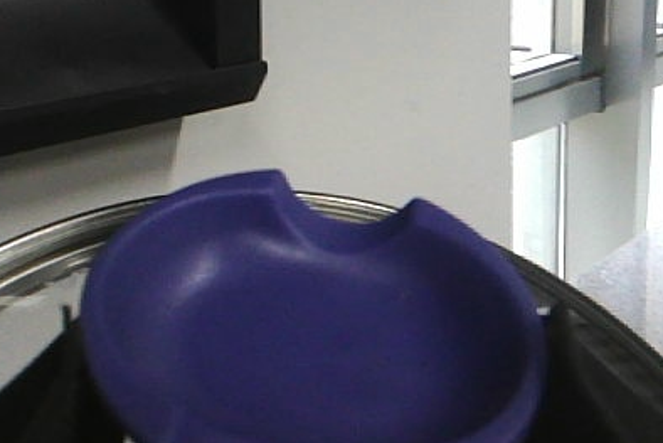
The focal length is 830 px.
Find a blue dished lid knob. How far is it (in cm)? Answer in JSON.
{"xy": [317, 368], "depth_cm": 11.0}
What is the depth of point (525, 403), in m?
0.10
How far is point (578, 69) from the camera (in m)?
1.66
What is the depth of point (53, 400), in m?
0.09
